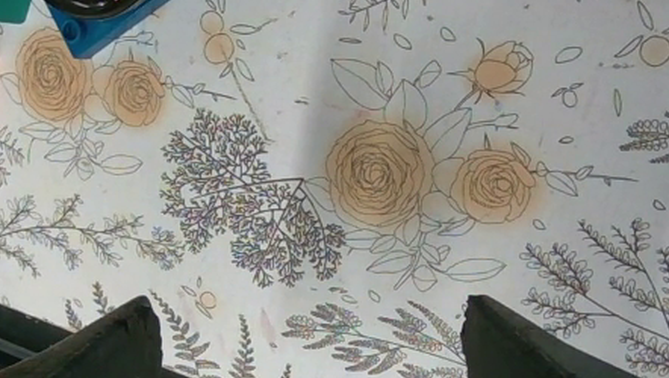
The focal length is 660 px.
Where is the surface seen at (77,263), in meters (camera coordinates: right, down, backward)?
(-0.116, 0.034, -0.289)

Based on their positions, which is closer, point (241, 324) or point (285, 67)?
point (285, 67)

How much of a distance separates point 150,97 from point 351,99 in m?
0.085

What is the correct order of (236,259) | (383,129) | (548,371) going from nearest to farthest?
(548,371) → (383,129) → (236,259)

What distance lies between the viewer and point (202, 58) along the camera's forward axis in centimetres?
25.6

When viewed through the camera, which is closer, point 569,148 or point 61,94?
point 569,148

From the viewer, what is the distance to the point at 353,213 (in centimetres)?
24.6

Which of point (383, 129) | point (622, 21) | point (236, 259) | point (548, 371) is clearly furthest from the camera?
point (236, 259)

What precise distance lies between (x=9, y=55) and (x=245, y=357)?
16.7cm

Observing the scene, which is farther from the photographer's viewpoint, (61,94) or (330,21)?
(61,94)

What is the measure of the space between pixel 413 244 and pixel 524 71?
0.232ft

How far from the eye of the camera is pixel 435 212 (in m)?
0.237

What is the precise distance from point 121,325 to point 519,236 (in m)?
0.151

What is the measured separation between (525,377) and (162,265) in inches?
7.89

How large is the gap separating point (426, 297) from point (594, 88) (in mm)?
92

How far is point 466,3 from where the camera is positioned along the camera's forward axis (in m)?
0.224

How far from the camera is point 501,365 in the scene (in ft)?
0.391

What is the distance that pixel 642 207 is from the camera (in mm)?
216

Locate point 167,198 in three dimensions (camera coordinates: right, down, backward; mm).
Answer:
(-70, 4, -270)

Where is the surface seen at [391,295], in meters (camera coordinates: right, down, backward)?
(0.021, 0.041, -0.246)

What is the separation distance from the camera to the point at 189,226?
269mm

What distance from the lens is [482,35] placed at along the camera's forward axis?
0.734ft

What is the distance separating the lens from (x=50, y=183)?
0.944 ft
